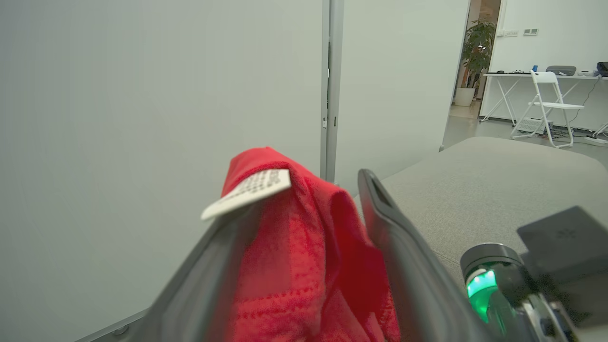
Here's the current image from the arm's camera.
### Is the surface at (441, 102) nearer to the camera than the folding chair @ (551, 105), or the other way round?
1. the surface at (441, 102)
2. the folding chair @ (551, 105)
1.

### Looking at this photo, what's the depth of the surface at (207, 122)?
1. 0.284 metres
2. 0.551 metres
3. 0.146 metres
4. 1.070 metres
2.

### I'd like the distance from the camera to the surface at (561, 197).
1. 0.368 metres
2. 0.778 metres
3. 0.535 metres
4. 1.132 metres
3.

### Please compute the straight-line distance between the surface at (267, 55) and the folding chair @ (551, 105).
1. 5.570 metres
2. 9.601 metres
3. 3.232 metres
3.

